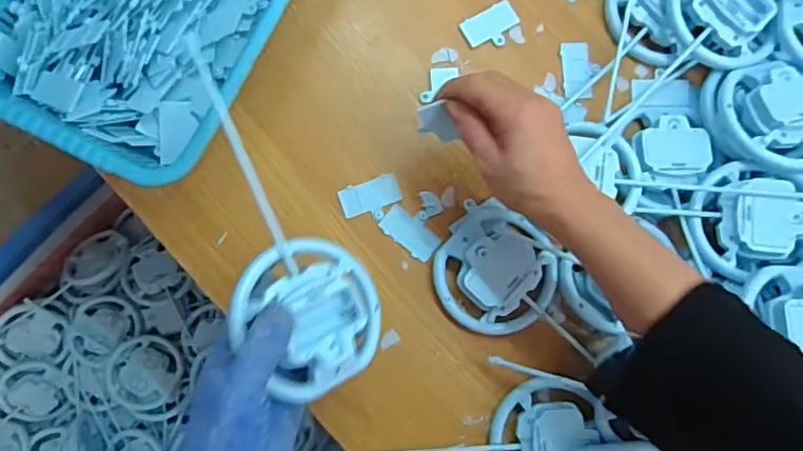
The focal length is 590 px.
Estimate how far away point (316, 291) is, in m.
0.37
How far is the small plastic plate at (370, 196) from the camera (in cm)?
50.8
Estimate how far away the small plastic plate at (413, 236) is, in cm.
50.7
